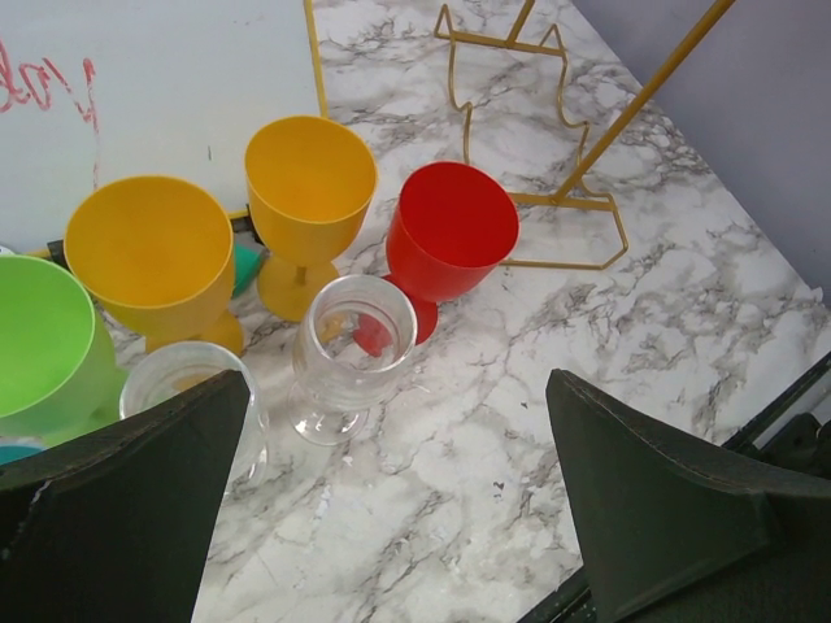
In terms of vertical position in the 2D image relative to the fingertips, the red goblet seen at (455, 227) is further up.
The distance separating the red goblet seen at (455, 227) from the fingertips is 25.9 centimeters.
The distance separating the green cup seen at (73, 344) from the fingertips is 26.5 centimeters.
